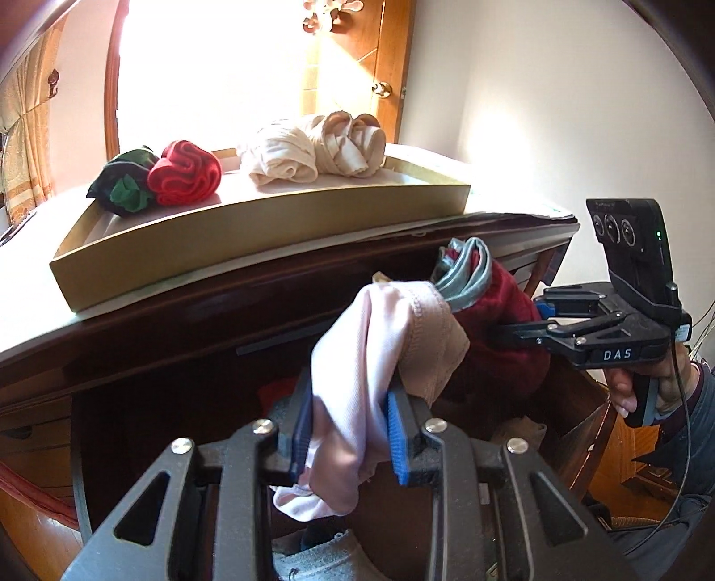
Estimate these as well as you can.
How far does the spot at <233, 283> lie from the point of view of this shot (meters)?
Roughly 0.110 meters from the viewpoint.
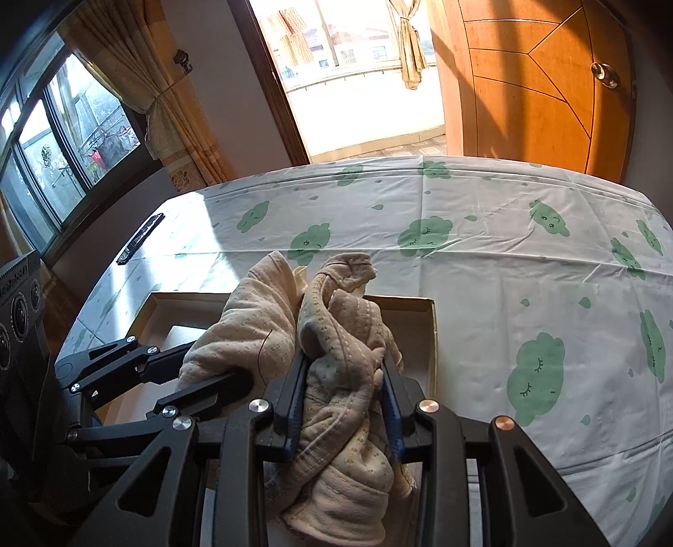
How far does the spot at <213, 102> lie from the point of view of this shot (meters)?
Roughly 0.702 meters from the viewpoint.
